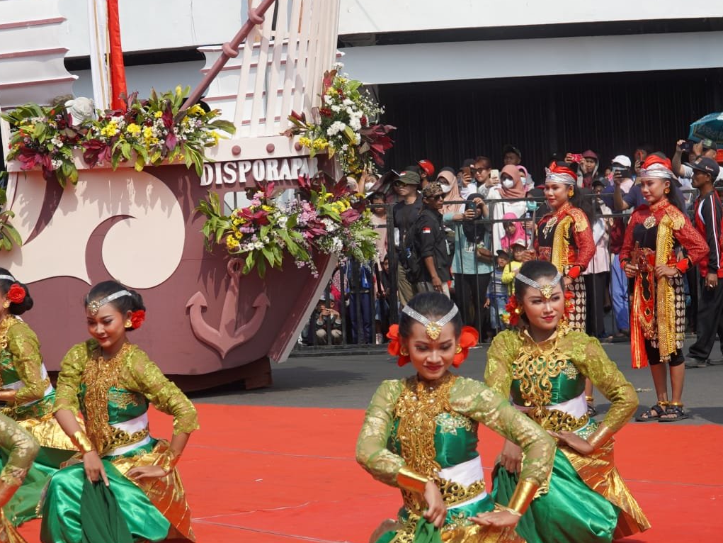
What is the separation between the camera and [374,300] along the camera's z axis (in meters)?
14.6

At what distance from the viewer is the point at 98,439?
20.0ft

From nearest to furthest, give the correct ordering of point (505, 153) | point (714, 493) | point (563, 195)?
point (714, 493), point (563, 195), point (505, 153)

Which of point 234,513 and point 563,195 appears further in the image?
point 563,195

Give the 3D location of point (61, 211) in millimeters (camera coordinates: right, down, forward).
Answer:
(-2461, -491, 10983)

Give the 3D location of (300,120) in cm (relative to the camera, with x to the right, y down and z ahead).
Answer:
(-50, -124, 1101)

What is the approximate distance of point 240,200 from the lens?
37.6 feet

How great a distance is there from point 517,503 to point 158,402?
212cm

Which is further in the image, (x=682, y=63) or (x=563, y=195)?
(x=682, y=63)

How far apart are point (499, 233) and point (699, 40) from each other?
6.10 meters

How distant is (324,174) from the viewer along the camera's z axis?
11.3 meters

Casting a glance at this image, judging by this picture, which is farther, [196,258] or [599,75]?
[599,75]

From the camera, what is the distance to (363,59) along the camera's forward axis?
18.1 meters

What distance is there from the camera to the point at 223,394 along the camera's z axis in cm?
1175

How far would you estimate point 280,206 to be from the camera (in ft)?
36.5

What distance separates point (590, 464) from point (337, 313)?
9057mm

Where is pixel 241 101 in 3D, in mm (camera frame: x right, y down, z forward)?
(-992, -1404, 11048)

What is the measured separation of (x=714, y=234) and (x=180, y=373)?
4.48 metres

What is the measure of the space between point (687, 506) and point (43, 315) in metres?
6.06

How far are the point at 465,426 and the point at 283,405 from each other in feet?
20.9

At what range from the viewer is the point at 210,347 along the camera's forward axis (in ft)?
36.4

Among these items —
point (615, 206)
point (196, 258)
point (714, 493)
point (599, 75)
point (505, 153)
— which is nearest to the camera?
point (714, 493)

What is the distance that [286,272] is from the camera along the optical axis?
37.2 ft
